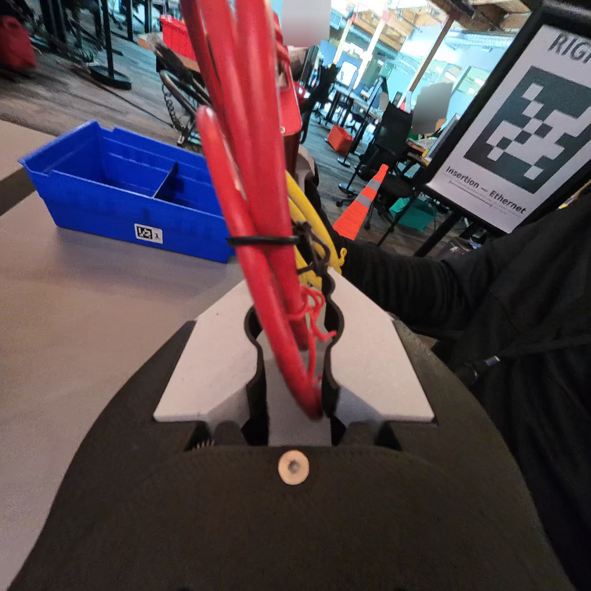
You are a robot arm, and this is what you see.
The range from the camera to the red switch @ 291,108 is 5.1 inches.
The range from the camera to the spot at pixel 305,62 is 80.8 inches.
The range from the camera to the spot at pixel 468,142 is 19.9 inches.
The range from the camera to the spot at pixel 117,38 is 162.3 inches.
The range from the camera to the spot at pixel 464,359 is 15.8 inches.
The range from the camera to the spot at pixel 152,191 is 21.2 inches.
